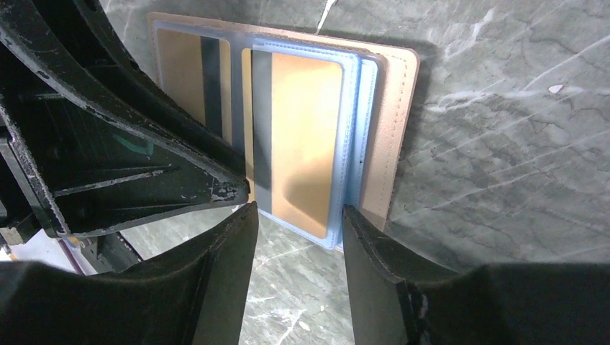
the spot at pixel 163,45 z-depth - 17.9 cm.
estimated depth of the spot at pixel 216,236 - 10.0 cm.
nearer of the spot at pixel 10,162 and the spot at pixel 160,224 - The spot at pixel 10,162.
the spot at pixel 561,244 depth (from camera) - 11.2 cm.
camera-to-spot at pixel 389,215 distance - 14.7 cm.
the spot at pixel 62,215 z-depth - 13.1 cm.
